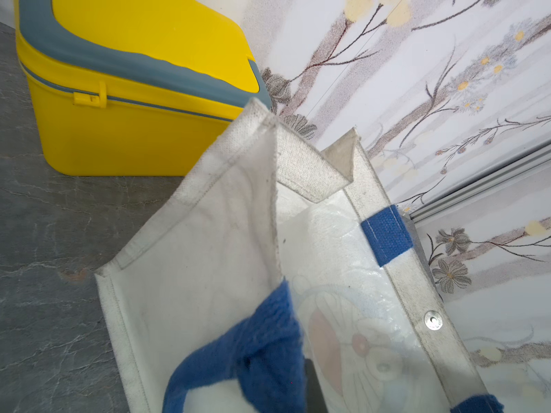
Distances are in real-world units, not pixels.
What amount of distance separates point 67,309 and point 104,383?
0.226 ft

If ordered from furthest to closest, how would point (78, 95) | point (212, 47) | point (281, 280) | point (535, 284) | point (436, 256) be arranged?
point (436, 256)
point (535, 284)
point (212, 47)
point (78, 95)
point (281, 280)

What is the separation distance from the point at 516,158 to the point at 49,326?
0.977 m

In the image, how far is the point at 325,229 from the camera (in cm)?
20.1

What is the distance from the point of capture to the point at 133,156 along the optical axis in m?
0.262

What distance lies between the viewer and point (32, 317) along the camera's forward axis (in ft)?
0.685

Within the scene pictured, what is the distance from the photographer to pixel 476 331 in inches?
24.27

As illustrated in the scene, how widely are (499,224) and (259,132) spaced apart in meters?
0.822

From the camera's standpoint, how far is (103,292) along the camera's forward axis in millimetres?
221

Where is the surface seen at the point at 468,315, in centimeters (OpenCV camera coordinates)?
(57.6, 30.4, 63.9)

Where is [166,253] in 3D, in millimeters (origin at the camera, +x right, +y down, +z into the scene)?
(-74, 31, 167)

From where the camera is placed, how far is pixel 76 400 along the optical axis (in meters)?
0.205

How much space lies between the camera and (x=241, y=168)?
0.116 metres

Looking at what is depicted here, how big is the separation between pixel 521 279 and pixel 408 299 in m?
0.652

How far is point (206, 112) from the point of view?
241 millimetres

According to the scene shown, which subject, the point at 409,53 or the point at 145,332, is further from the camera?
the point at 409,53

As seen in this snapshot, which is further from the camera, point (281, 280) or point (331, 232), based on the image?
point (331, 232)

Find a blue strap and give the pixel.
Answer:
[265, 343]
